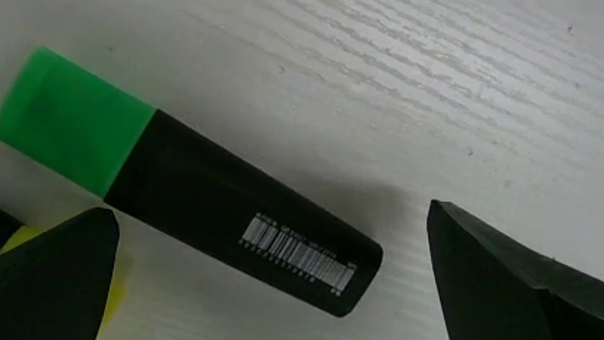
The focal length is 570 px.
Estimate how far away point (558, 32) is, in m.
0.162
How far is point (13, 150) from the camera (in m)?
0.150
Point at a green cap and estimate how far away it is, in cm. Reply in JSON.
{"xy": [72, 121], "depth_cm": 13.7}
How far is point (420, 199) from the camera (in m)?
0.165
